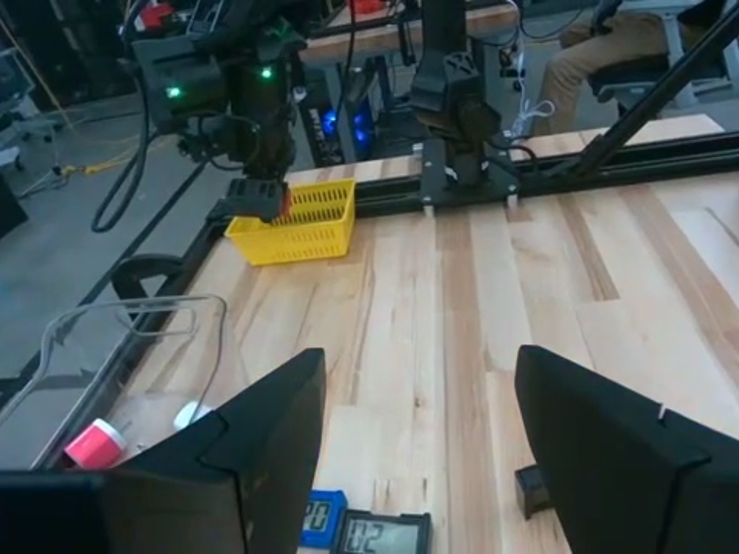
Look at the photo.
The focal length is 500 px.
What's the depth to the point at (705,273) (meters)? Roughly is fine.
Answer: About 0.47 m.
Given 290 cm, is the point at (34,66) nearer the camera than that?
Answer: No.
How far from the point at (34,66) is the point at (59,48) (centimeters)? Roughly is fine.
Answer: About 28 cm.
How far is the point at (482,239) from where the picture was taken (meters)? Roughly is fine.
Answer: About 0.59 m.
